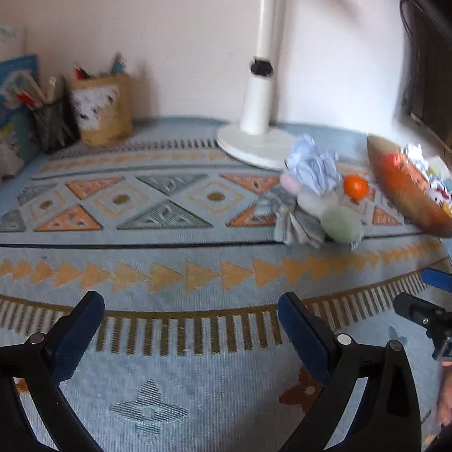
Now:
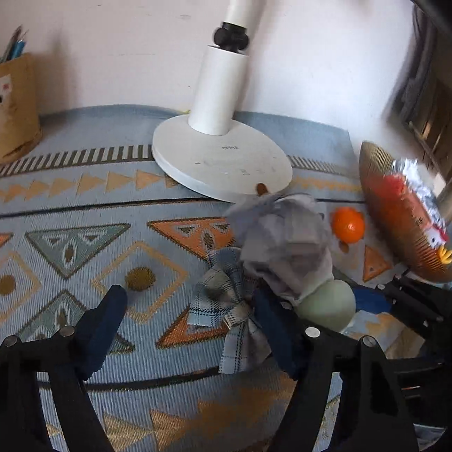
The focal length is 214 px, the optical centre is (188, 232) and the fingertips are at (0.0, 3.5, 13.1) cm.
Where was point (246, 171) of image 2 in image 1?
[282, 153]
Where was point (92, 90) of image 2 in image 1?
[170, 104]
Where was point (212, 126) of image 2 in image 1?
[255, 128]
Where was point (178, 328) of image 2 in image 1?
[240, 219]
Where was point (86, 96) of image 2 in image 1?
[166, 108]
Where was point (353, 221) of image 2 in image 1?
[358, 182]
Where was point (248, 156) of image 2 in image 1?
[283, 146]
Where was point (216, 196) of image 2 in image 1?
[260, 166]
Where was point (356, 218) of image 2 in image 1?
[361, 181]
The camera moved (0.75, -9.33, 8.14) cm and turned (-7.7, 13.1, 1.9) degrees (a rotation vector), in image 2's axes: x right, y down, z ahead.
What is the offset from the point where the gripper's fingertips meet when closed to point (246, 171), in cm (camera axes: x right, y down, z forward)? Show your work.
Match in image 1: (282, 153)
Lens distortion: too large to triangulate
Depth by eye ≈ 18.8 cm
Right of the camera ≈ 5.3 cm
Down from the camera ≈ -5.7 cm
Offset = (right, down, depth) - fingertips = (5.3, -5.7, 18.8) - (0.0, 3.5, 13.1) = (5.3, -9.2, 5.7) cm
Between the fingers? no
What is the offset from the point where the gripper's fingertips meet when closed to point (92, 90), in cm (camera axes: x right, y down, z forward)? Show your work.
Match in image 1: (170, 104)
Lens distortion: too large to triangulate
Depth by eye ≈ 20.7 cm
Right of the camera ≈ -12.2 cm
Down from the camera ≈ -18.0 cm
Offset = (right, down, depth) - fingertips = (-12.2, -18.0, 20.7) - (0.0, 3.5, 13.1) = (-12.2, -21.5, 7.6) cm
Between the fingers? no
